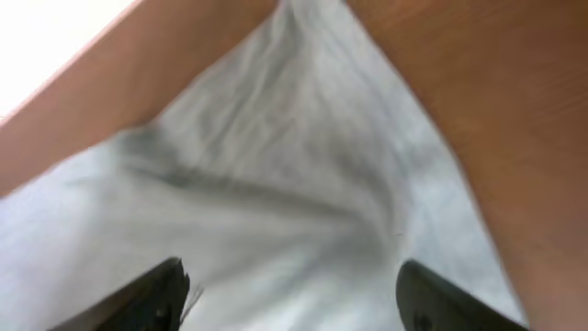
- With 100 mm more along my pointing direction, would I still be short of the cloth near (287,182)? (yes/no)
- no
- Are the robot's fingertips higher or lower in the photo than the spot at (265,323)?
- higher
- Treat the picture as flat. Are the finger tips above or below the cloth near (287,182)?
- below
